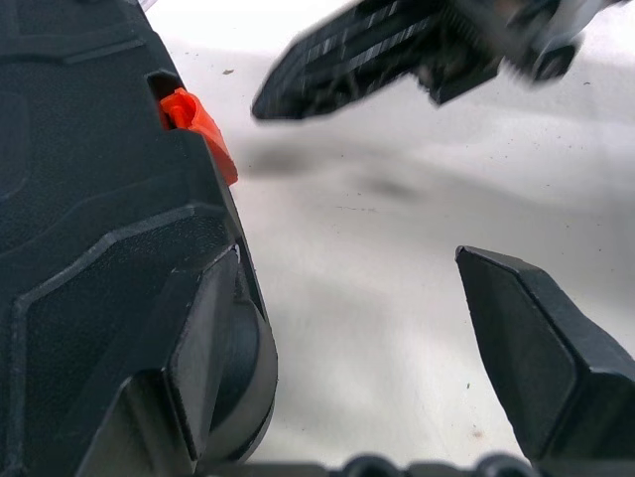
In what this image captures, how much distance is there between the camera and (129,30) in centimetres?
18.5

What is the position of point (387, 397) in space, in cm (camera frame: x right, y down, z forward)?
(2.6, 5.7, 13.7)

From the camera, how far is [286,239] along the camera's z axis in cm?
17.6

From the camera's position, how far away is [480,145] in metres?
0.21

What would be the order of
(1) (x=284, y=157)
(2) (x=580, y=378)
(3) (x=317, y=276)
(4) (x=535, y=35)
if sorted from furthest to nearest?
(1) (x=284, y=157)
(3) (x=317, y=276)
(4) (x=535, y=35)
(2) (x=580, y=378)

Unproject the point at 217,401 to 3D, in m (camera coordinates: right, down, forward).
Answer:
(-0.024, 0.041, 0.096)

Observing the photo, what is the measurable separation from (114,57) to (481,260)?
0.18 m

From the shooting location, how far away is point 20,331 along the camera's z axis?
0.10 metres

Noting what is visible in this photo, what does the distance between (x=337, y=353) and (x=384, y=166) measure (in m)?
0.10

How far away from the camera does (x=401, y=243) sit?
0.17 m

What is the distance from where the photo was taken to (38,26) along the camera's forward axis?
187 mm

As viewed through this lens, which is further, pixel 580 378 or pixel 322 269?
pixel 322 269

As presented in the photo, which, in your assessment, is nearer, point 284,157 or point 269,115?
point 269,115

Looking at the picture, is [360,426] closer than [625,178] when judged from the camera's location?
Yes

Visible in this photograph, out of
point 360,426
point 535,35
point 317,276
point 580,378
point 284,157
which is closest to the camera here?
point 580,378

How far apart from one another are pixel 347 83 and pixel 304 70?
18 millimetres

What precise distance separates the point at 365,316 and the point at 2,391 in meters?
0.12

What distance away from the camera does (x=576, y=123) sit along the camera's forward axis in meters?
0.22

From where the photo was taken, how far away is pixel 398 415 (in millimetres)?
133

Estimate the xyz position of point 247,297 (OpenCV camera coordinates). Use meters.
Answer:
(-0.020, 0.017, 0.115)

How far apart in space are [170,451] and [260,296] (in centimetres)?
6.8

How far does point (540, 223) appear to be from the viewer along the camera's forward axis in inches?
7.09

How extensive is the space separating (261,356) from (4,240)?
86mm
